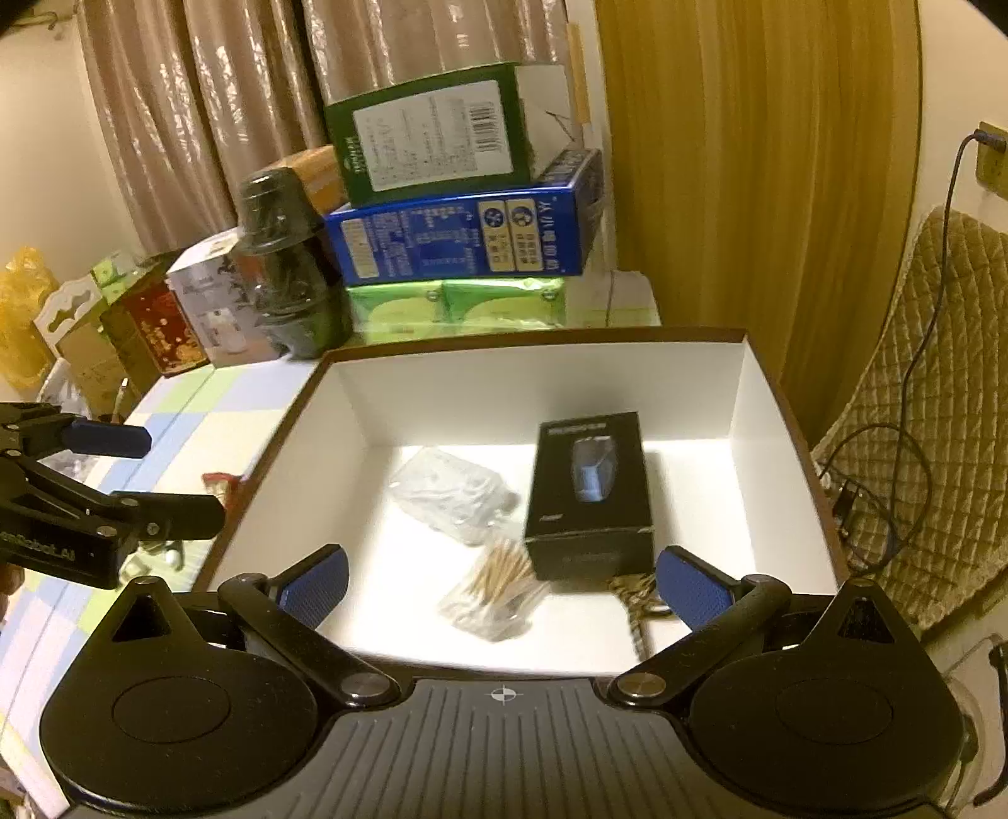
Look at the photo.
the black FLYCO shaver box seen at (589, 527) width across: 8 cm
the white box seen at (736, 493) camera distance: 34 cm
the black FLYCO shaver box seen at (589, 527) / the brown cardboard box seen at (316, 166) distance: 50 cm
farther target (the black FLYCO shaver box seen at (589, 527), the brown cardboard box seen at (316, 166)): the brown cardboard box
